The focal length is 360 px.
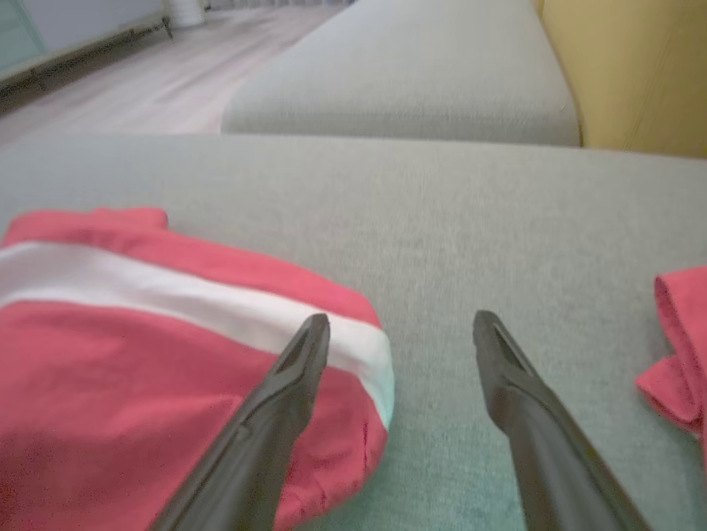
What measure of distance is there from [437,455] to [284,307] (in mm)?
84

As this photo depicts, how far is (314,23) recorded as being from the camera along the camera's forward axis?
109.29 inches

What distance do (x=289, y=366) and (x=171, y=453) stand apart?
0.067 meters

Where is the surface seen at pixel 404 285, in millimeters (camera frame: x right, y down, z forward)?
(29, 11, 200)

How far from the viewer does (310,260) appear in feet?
0.742

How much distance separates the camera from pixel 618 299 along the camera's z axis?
17.4 cm

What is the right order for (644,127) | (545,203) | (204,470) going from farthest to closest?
(644,127) > (545,203) > (204,470)

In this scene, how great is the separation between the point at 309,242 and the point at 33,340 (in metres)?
0.142

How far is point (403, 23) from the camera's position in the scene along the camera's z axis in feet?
2.472

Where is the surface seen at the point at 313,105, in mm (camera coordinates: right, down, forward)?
(-57, -235, 563)

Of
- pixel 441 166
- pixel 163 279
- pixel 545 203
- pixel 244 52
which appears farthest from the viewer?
pixel 244 52

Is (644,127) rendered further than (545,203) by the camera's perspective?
Yes

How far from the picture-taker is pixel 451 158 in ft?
1.028

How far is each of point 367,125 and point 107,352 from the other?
1.573 ft

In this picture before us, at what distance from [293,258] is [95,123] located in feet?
6.111

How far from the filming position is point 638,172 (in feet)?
0.891

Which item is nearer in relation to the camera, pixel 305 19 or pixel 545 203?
pixel 545 203

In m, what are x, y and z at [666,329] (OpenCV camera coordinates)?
(0.142, 0.028, 0.146)

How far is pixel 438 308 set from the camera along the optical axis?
0.607ft

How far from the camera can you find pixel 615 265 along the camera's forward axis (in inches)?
7.57

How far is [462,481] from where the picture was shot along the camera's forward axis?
0.420 ft

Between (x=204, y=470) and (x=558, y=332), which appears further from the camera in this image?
(x=558, y=332)

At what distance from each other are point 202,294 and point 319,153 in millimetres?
233
